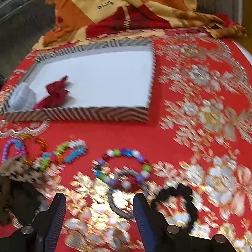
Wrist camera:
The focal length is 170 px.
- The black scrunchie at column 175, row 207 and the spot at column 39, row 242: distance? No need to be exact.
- 166 millimeters
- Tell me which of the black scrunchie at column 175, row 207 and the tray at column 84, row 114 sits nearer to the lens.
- The black scrunchie
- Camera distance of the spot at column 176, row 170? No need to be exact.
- 207 millimeters
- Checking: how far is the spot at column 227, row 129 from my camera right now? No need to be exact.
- 231 millimeters
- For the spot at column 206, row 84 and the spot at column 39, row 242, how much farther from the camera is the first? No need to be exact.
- 238 millimeters
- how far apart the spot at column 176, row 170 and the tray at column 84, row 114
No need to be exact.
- 163 millimeters
